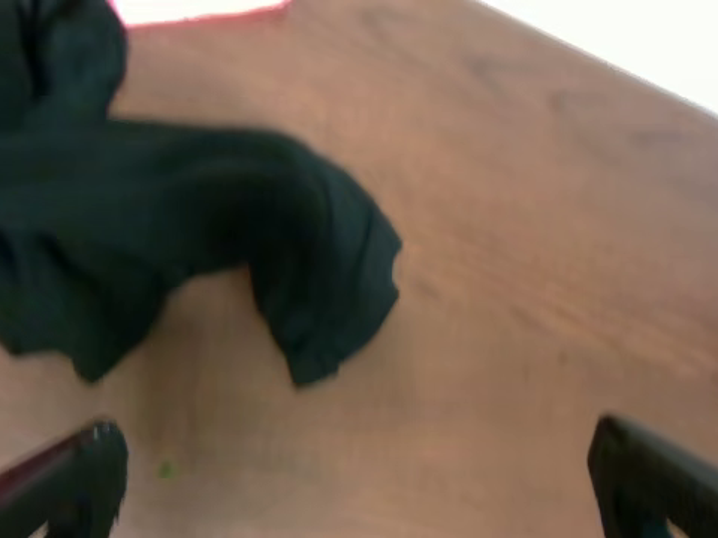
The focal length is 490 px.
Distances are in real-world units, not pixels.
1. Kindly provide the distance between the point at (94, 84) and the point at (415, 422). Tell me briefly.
Looks like 0.290 meters.
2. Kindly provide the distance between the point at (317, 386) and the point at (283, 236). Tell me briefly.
Looks like 0.092 meters.
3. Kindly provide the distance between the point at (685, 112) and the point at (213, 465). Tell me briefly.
Looks like 0.634 meters.
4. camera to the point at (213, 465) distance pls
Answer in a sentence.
The camera is 0.254 meters from the point at (213, 465).
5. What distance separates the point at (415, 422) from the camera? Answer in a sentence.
It's about 0.306 meters away.
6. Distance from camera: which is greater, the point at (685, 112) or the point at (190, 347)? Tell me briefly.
the point at (685, 112)
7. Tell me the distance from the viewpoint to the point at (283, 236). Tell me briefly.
Somewhere near 0.288 meters.
